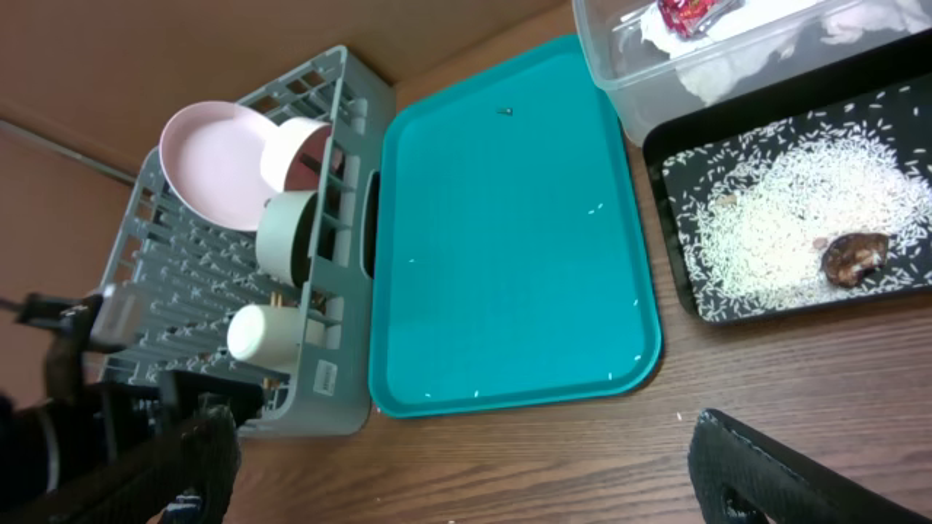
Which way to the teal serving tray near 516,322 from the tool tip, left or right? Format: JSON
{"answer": "right"}
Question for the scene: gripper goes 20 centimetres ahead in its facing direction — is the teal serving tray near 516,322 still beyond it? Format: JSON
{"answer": true}
